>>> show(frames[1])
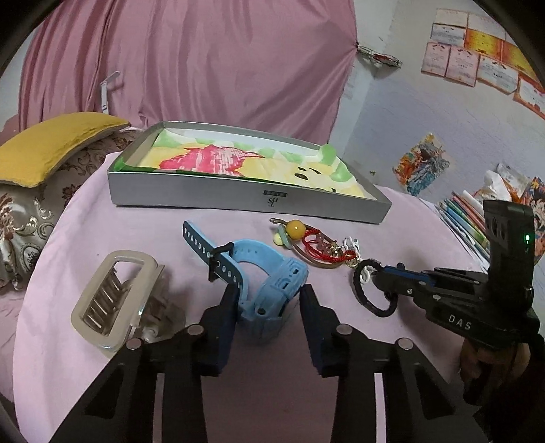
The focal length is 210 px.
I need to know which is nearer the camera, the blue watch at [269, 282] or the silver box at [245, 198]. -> the blue watch
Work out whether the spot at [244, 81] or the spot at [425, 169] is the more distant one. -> the spot at [244, 81]
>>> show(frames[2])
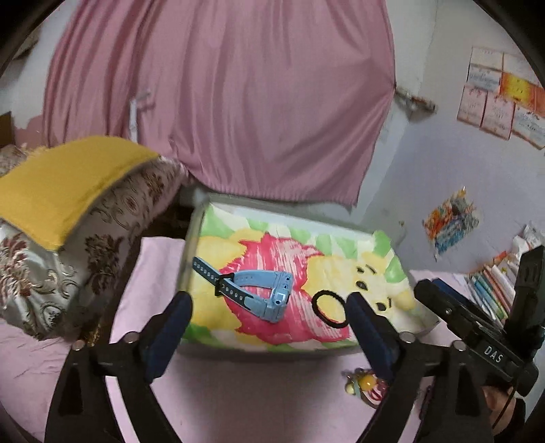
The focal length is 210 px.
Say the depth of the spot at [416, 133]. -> 107.2 centimeters
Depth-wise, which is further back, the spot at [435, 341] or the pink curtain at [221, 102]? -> the pink curtain at [221, 102]
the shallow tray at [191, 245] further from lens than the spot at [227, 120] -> nope
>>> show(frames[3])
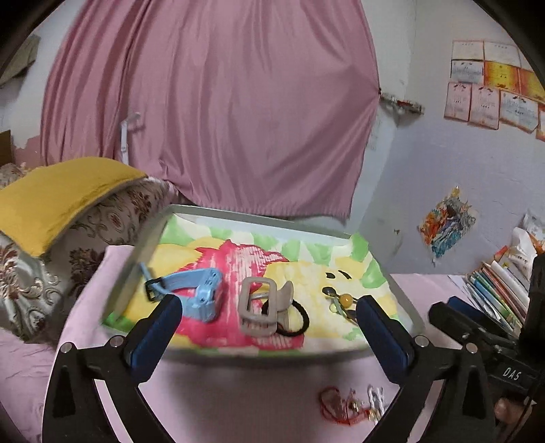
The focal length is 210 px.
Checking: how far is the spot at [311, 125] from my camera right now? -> 113.1 centimeters
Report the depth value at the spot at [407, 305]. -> 23.9 centimeters
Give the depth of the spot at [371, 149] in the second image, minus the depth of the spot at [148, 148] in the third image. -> 16.1 centimeters
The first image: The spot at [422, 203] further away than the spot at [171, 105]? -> nope
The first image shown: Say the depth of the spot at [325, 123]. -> 129.4 centimeters
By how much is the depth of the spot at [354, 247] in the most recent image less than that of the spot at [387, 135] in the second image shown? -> 81.5 centimeters
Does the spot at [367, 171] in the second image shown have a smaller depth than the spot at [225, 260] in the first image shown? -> nope
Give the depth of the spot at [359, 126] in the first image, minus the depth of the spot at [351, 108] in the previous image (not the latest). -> 28.2 centimeters
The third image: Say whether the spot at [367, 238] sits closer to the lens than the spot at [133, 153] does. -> nope
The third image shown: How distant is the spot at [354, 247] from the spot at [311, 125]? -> 103.1 centimeters
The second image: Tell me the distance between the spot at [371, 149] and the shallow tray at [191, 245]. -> 141.3 centimeters
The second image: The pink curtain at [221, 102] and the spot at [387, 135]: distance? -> 113.4 centimeters
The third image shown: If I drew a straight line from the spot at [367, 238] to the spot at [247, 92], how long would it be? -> 132.0 centimeters
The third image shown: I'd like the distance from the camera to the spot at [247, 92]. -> 101.1 centimeters
